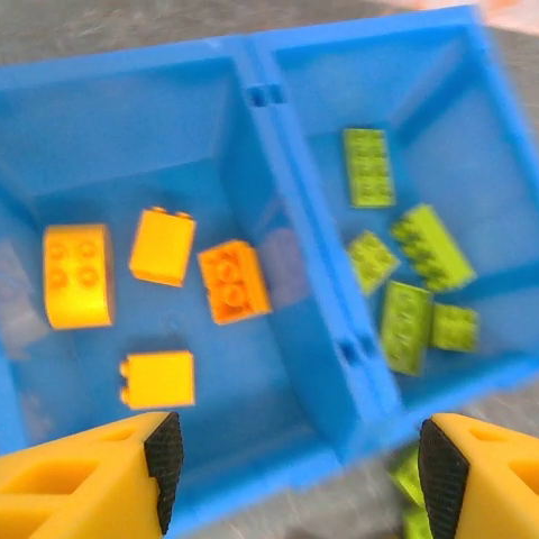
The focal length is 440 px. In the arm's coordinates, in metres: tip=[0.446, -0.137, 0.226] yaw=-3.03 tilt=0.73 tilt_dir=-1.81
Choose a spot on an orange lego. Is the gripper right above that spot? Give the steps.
Orange lego: pixel (229, 264)
Spot straight below the gripper: (210, 393)
Gap right in the picture ≈ 0.007 m
Gap up in the picture ≈ 0.082 m
Picture right, in the arm's axes = (cos(yaw), sin(yaw)) = (cos(-3.03), sin(-3.03)) = (-0.994, -0.111)
Picture up, in the arm's axes = (-sin(yaw), cos(yaw)) = (0.111, -0.994)
Move = gap right × picture right + gap up × picture up = 0.007 × (-0.994, -0.111) + 0.082 × (0.111, -0.994) = (0.002, -0.082) m
Goal = tip + move = (0.446, -0.137) + (0.002, -0.082) = (0.448, -0.219) m
Length of the move = √(0.002² + (-0.082)²) = 0.082 m
Lined up (within 0.02 m)? 0.082 ≥ 0.02, so no
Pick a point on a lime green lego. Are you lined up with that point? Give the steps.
Lime green lego: pixel (366, 154)
Spot straight below the gripper: (210, 393)
Gap right in the picture ≈ 0.114 m
Gap up in the picture ≈ 0.178 m
Picture right, in the arm's axes = (cos(yaw), sin(yaw)) = (cos(-3.03), sin(-3.03)) = (-0.994, -0.111)
Picture up, in the arm's axes = (-sin(yaw), cos(yaw)) = (0.111, -0.994)
Move = gap right × picture right + gap up × picture up = 0.114 × (-0.994, -0.111) + 0.178 × (0.111, -0.994) = (-0.094, -0.190) m
Goal = tip + move = (0.446, -0.137) + (-0.094, -0.190) = (0.352, -0.327) m
Length of the move = √((-0.094)² + (-0.190)²) = 0.212 m
Lined up (within 0.02 m)? 0.212 ≥ 0.02, so no
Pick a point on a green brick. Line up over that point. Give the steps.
Green brick: pixel (407, 305)
Spot straight below the gripper: (210, 393)
Gap right in the picture ≈ 0.141 m
Gap up in the picture ≈ 0.061 m
Picture right, in the arm's axes = (cos(yaw), sin(yaw)) = (cos(-3.03), sin(-3.03)) = (-0.994, -0.111)
Picture up, in the arm's axes = (-sin(yaw), cos(yaw)) = (0.111, -0.994)
Move = gap right × picture right + gap up × picture up = 0.141 × (-0.994, -0.111) + 0.061 × (0.111, -0.994) = (-0.133, -0.076) m
Goal = tip + move = (0.446, -0.137) + (-0.133, -0.076) = (0.313, -0.213) m
Length of the move = √((-0.133)² + (-0.076)²) = 0.153 m
Already lined up (within 0.02 m)? 0.153 ≥ 0.02, so no
